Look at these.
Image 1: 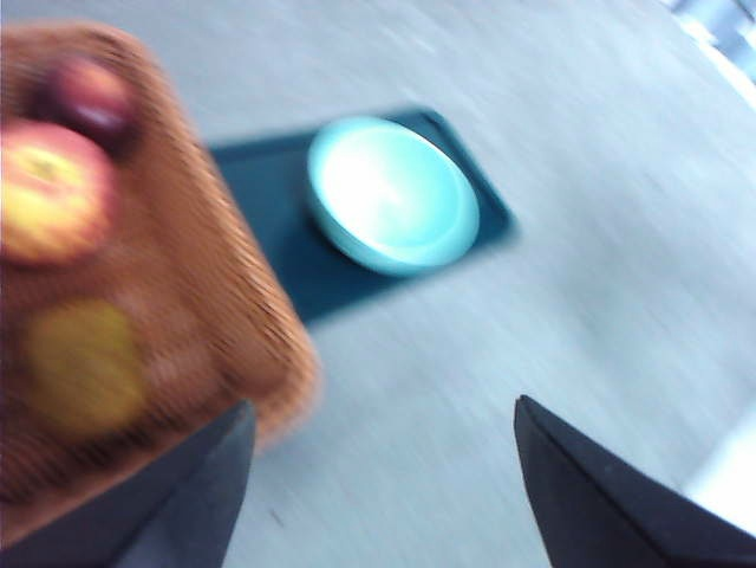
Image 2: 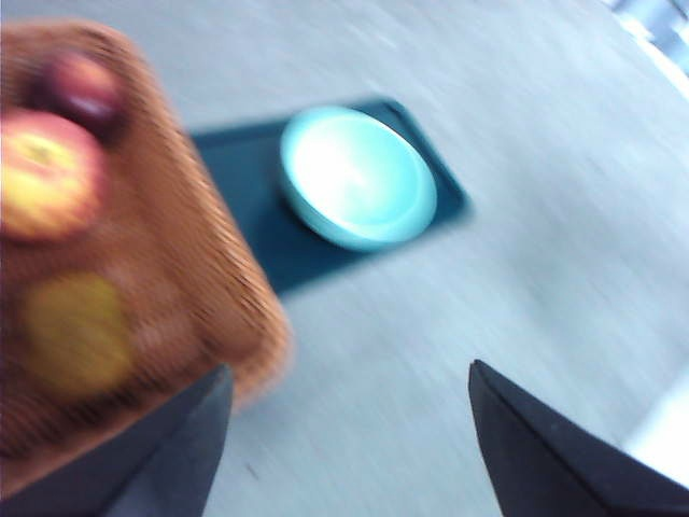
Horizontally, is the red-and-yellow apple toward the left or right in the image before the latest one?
left
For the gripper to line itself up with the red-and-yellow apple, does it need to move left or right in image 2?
left
